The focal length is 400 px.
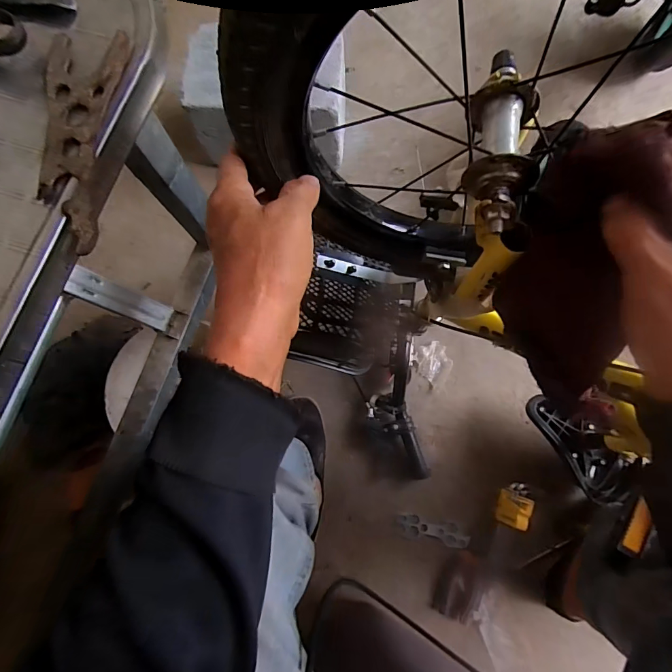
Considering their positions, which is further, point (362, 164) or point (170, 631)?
point (362, 164)

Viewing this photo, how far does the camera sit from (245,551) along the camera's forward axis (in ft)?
0.700

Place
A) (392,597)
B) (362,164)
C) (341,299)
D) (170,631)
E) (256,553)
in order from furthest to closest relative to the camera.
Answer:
(362,164) → (392,597) → (341,299) → (256,553) → (170,631)

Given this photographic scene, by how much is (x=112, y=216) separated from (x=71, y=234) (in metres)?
0.625

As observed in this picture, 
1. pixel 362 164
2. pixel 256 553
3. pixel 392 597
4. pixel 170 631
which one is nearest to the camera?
pixel 170 631

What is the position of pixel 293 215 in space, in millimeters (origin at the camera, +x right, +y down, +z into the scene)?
(-24, -67, 223)

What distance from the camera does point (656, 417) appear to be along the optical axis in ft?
0.808

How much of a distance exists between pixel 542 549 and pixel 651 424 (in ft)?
1.776

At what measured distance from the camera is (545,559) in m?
0.668

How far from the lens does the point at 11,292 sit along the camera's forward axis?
0.756 feet

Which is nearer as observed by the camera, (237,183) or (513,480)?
(237,183)

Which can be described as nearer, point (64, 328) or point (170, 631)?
point (170, 631)

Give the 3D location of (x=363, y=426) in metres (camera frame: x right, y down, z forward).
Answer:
(0.049, 0.162, 0.714)

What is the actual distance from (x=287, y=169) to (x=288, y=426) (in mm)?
171

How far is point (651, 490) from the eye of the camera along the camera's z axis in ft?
0.837

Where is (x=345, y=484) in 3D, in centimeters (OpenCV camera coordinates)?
(1.6, 26.1, 70.5)

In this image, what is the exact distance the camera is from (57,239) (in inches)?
9.20

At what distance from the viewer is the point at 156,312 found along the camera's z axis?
1.341 feet

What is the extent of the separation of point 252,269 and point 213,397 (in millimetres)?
70

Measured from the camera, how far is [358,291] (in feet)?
1.574

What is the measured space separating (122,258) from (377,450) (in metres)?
0.624

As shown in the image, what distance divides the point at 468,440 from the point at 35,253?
2.289ft

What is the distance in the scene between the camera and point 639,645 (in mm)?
329
